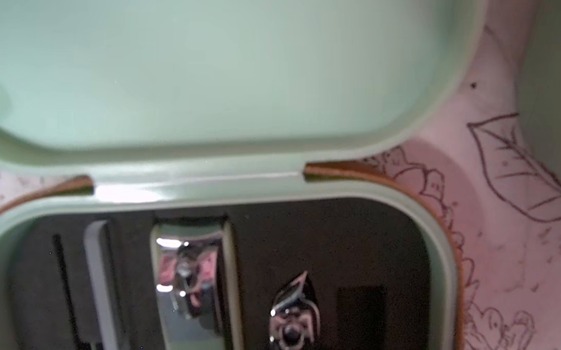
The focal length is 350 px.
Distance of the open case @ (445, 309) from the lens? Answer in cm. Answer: 8.6 cm
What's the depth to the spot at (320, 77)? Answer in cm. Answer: 8.2 cm
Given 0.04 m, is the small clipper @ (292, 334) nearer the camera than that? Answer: No
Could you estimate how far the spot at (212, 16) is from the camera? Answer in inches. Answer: 3.1 in
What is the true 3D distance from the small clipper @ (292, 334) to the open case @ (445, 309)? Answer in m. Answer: 0.039 m
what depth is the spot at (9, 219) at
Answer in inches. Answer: 3.2 in
